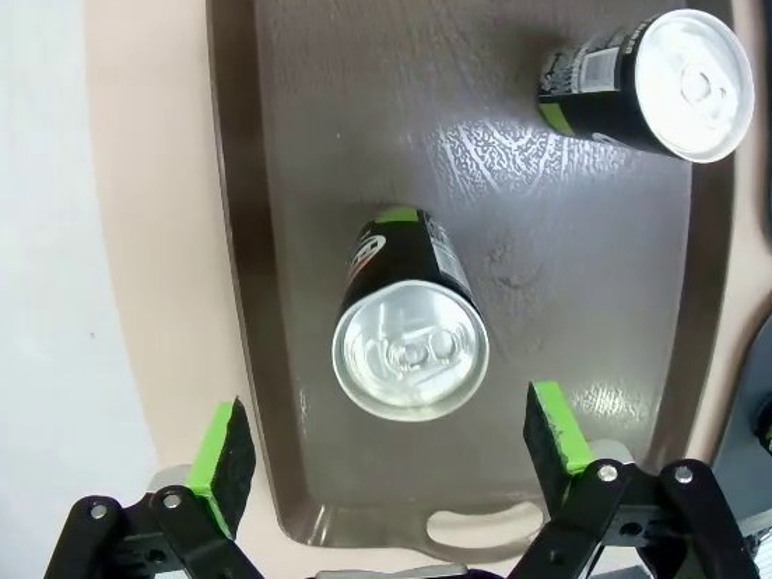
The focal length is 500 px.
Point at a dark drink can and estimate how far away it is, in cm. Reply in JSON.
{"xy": [411, 333], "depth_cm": 16.1}
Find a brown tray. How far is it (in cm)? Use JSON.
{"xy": [376, 55], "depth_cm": 24.4}
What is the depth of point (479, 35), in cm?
24.0
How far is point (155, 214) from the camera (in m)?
0.273
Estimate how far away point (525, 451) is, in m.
0.319
